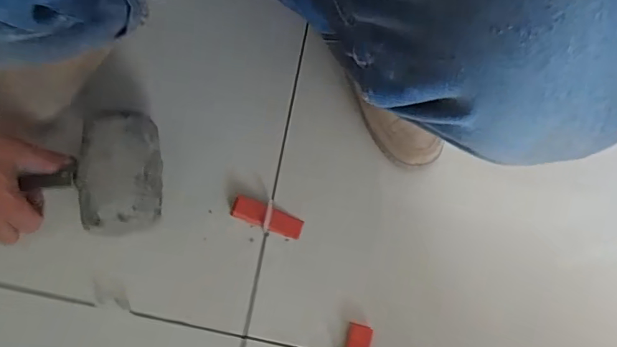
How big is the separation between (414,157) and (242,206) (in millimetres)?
186

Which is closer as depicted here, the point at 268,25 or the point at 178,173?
the point at 178,173

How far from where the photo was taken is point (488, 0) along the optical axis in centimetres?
19.3

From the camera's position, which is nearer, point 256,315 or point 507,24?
point 507,24

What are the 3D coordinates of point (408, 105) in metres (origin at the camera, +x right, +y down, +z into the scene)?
(0.048, -0.033, 0.245)

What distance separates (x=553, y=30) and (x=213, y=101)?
418mm

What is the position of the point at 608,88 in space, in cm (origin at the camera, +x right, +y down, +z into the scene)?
(11.2, -3.2, 19.8)

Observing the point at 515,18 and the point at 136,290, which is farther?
the point at 136,290

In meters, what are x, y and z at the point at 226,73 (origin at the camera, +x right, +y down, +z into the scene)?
(-0.096, -0.116, 0.561)

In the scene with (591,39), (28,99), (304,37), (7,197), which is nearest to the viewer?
(591,39)

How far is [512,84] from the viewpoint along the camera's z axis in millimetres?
195

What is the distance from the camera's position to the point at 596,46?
0.189 meters

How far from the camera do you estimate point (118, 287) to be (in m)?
0.461

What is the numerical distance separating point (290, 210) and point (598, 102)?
1.116 feet

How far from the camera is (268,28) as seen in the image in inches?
23.02

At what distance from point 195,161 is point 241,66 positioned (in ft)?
0.420

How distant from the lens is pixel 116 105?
0.496 m

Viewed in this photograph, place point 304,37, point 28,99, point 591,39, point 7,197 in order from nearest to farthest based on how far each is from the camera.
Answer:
point 591,39, point 7,197, point 28,99, point 304,37

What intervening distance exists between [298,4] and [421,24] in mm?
161

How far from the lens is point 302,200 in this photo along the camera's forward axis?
51.4cm

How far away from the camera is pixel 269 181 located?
0.514 meters

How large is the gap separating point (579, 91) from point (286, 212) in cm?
34.3

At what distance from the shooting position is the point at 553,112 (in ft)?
0.656
